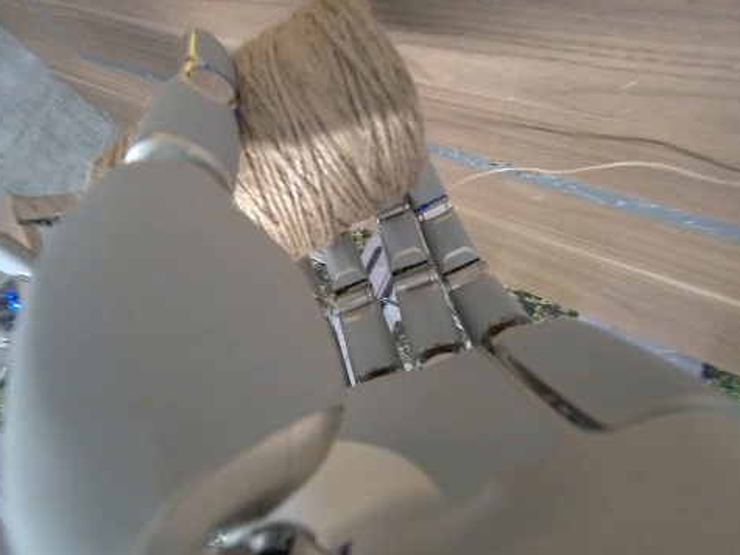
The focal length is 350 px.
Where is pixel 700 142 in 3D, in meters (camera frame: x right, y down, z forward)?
(0.201, -0.076, 0.251)

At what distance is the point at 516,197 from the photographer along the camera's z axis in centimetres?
37.5

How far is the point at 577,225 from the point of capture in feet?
1.233

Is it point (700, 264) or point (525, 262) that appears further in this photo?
point (525, 262)

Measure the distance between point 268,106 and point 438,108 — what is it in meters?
0.243

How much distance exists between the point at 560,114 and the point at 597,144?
1.40 inches

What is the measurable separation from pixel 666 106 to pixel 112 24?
55.9 centimetres

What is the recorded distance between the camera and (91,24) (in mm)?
420

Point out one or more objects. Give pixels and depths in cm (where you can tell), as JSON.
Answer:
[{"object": "spool", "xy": [320, 122], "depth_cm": 10.3}, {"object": "thin pale thread", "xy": [630, 164]}]

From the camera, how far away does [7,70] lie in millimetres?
580

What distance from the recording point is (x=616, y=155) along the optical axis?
28.4 centimetres

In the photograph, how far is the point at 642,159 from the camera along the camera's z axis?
279mm

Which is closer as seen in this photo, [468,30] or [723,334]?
[468,30]

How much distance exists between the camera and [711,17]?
19.3 cm

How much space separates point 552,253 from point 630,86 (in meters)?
0.227

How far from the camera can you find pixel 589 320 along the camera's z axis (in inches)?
22.21

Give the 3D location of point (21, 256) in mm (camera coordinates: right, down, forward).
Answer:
(-285, -16, 245)

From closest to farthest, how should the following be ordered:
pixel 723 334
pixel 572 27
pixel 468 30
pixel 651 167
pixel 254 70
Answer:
pixel 254 70, pixel 572 27, pixel 468 30, pixel 651 167, pixel 723 334
